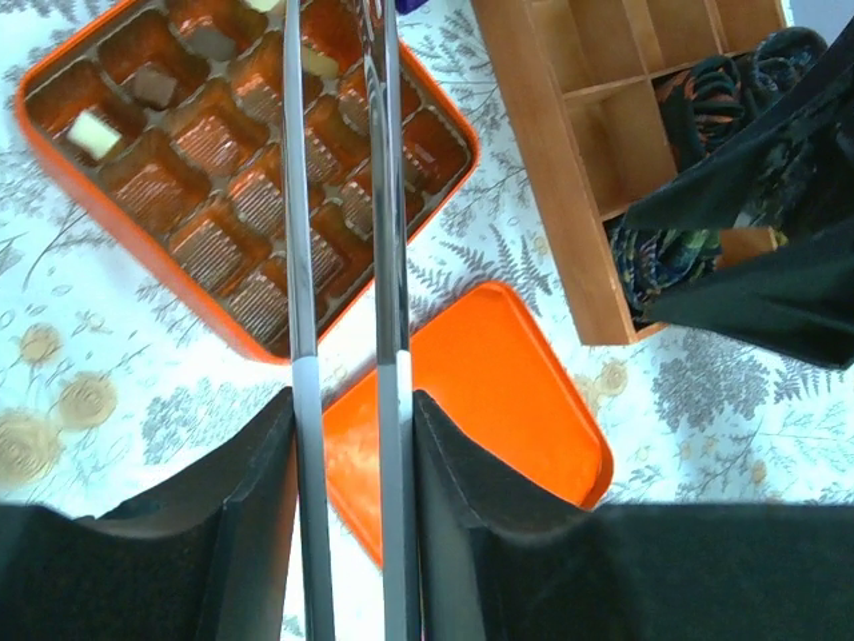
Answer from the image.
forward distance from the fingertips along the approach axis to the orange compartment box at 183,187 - 18.5 cm
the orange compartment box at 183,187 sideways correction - Left 10.0 cm
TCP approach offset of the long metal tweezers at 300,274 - 1.3 cm
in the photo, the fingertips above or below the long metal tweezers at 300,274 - Below
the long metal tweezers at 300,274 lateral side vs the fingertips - Left
